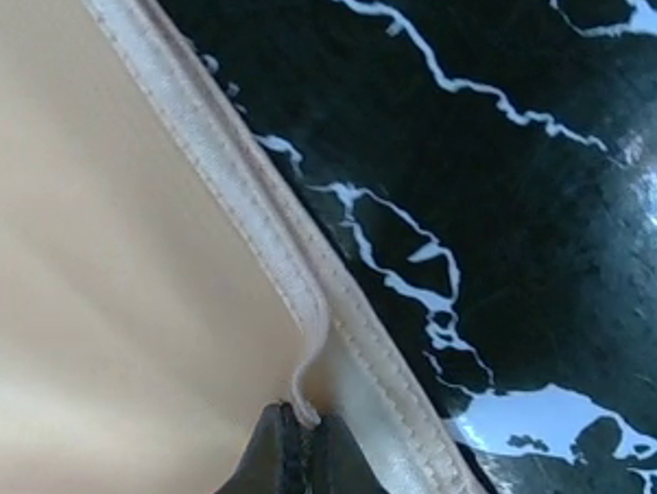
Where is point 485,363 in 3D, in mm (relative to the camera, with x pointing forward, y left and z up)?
(141, -26, -20)

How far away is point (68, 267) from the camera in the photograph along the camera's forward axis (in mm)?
156

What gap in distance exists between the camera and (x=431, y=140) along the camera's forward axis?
0.130 metres

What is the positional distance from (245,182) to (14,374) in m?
0.067

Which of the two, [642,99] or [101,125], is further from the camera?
[101,125]

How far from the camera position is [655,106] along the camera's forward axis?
122mm

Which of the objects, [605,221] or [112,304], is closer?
[605,221]

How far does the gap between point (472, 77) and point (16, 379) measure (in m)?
0.106

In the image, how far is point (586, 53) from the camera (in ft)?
0.397

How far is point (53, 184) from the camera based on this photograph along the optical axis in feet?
0.490

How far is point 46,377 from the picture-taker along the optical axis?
0.545ft

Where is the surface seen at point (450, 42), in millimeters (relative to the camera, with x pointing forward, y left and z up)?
(124, -17, 29)

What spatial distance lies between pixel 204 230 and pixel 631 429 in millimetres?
79

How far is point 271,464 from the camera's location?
0.374ft

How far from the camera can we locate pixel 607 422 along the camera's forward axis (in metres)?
0.141

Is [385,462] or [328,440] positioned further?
[385,462]

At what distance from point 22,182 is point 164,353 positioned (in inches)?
1.55

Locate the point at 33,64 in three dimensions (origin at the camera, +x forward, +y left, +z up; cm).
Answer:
(14.1, 4.8, 2.9)

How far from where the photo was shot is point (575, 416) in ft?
0.464

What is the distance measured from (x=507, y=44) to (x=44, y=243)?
0.287 ft

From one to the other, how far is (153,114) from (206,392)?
0.171 feet
